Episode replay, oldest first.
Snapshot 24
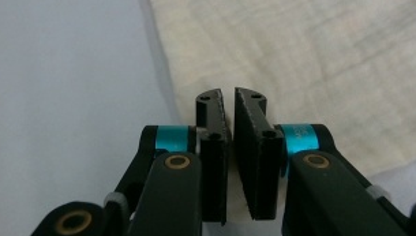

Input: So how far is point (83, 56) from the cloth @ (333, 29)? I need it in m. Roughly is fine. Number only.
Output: 0.12
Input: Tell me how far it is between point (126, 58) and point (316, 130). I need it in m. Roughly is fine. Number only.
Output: 0.09
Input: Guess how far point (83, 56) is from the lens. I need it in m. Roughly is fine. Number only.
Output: 0.14
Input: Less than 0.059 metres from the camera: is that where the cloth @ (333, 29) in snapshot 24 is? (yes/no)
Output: No
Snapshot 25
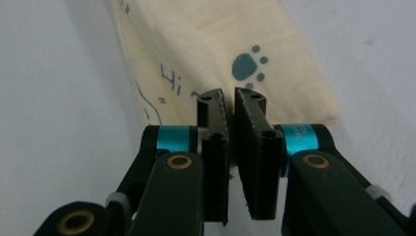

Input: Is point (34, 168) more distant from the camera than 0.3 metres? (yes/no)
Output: No
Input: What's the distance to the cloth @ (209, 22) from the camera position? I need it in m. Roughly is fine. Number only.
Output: 0.15
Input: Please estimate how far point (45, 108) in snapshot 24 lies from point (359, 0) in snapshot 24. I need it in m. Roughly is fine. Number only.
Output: 0.15
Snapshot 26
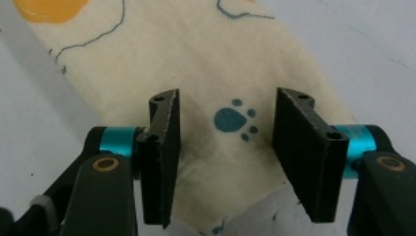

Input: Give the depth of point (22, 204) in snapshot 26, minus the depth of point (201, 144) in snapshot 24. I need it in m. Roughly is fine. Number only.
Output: 0.04
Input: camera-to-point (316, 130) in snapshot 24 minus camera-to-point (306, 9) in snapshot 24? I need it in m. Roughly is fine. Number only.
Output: -0.05
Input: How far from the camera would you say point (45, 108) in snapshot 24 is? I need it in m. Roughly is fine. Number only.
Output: 0.13
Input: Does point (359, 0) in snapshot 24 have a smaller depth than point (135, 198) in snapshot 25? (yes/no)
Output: No
